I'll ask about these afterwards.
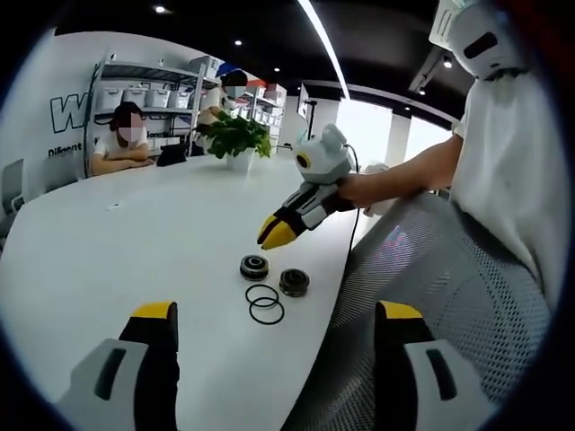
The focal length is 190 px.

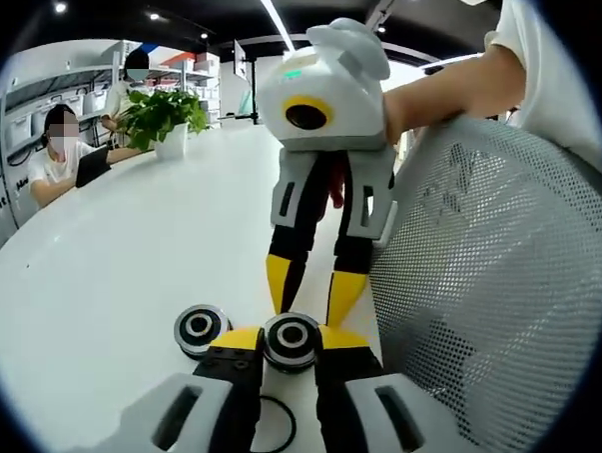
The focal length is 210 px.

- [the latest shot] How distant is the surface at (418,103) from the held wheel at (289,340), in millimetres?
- 242 mm
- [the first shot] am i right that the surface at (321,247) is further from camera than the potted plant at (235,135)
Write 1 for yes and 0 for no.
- 0
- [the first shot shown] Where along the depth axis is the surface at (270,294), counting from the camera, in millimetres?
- 248 mm
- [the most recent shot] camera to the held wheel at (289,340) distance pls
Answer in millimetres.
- 122 mm
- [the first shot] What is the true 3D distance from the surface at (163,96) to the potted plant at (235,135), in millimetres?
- 1809 mm
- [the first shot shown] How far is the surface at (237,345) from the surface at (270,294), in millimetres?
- 92 mm
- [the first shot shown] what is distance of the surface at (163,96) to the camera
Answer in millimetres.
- 1603 mm
